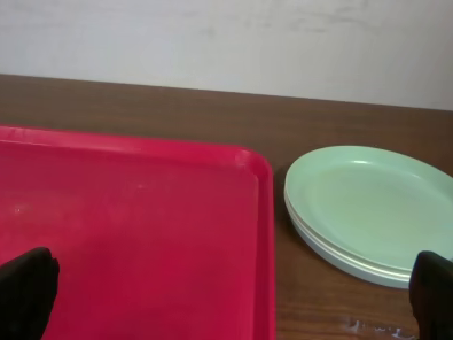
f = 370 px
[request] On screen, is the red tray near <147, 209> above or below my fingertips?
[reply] Above
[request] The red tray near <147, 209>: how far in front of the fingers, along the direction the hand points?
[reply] 8.9 inches
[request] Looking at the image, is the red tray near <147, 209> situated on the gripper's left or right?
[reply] Left
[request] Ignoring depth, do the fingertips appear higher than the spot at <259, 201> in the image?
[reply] No
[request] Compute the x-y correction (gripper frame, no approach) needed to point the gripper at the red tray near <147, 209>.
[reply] Left by 3.3 inches, then down by 5.8 inches
